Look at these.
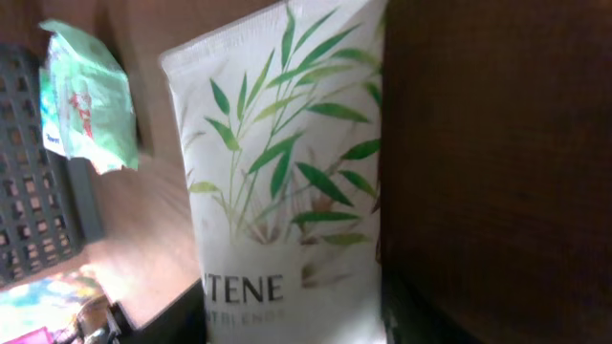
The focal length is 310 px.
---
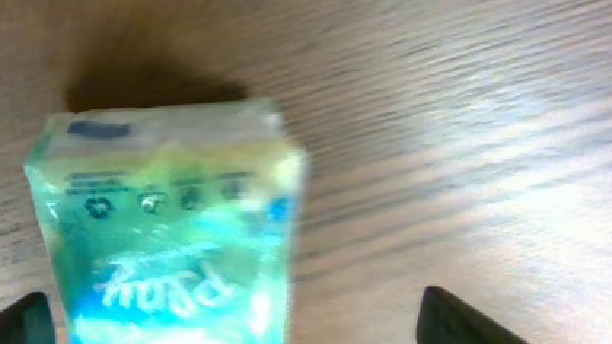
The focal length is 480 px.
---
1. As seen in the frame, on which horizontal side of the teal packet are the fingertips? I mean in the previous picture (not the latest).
right
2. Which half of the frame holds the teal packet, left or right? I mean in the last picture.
left
